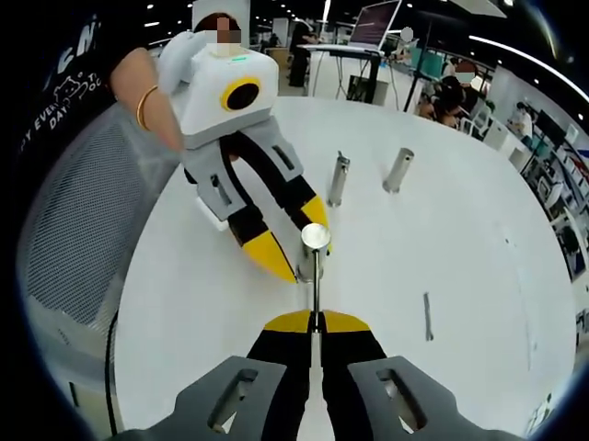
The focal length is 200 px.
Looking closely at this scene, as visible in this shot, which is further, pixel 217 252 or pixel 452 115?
pixel 452 115

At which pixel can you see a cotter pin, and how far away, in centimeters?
[315, 280], 12.7 centimeters

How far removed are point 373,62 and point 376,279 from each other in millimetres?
829

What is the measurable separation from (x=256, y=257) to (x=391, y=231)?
157 millimetres

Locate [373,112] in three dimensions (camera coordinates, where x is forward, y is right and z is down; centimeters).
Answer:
(43.7, 17.7, -29.7)

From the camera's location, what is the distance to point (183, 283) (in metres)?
0.16

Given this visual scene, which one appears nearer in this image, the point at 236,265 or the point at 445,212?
the point at 236,265

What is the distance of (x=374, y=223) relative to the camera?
8.53 inches

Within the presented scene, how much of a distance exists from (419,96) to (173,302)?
233.3 centimetres

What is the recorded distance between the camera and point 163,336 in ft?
0.41

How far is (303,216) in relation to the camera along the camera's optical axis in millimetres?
149

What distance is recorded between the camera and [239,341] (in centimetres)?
13.5

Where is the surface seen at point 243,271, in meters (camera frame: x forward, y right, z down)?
(0.174, -0.060, 0.045)

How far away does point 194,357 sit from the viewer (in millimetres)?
119

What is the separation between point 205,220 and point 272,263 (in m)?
0.12

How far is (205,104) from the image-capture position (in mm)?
85

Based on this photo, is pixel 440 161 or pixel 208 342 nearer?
pixel 208 342

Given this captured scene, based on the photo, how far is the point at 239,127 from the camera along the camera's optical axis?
0.13m
